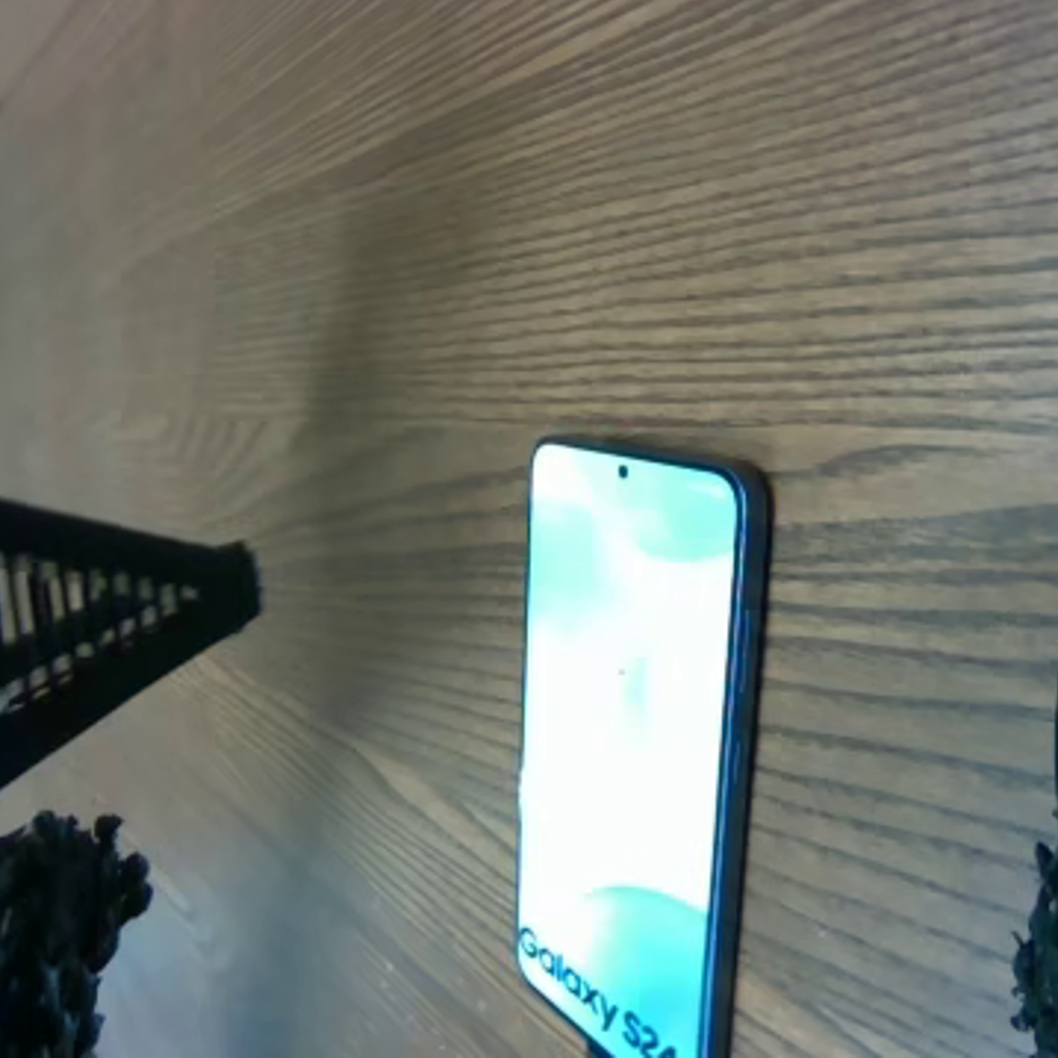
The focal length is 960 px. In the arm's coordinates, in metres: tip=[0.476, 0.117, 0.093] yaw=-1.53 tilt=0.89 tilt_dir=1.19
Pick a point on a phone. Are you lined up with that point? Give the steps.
Phone: at (646, 523)
Spot straight below the gripper: (1035, 689)
Offset right in the picture ≈ -0.086 m
Offset up in the picture ≈ 0.022 m
Picture right, in the arm's axes = (cos(yaw), sin(yaw)) = (cos(-1.53), sin(-1.53)) = (0.041, -0.999)
Picture up, in the arm's axes = (-sin(yaw), cos(yaw)) = (0.999, 0.041)
Move = offset right · picture right + offset up · picture up = -0.086 · (0.041, -0.999) + 0.022 · (0.999, 0.041) = (0.018, 0.087) m
Goal = tip + move = (0.476, 0.117) + (0.018, 0.087) = (0.494, 0.204) m
Length of the move = √(0.018² + 0.087²) = 0.089 m
Lined up (within 0.02 m)? 0.089 ≥ 0.02, so no
